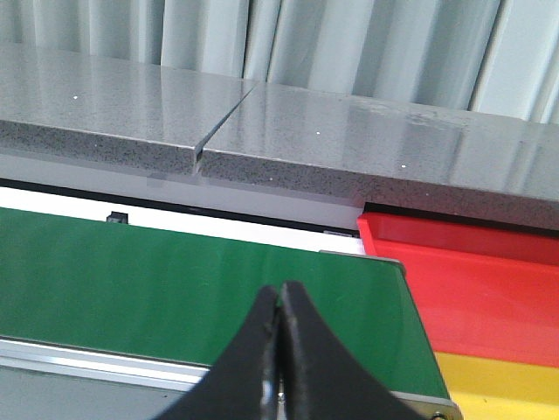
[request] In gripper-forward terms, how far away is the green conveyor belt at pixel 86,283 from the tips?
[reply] I'd say 16.8cm.
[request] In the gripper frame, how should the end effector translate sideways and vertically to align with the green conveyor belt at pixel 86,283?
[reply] It's 14.0cm left and 9.3cm down in the gripper's frame.
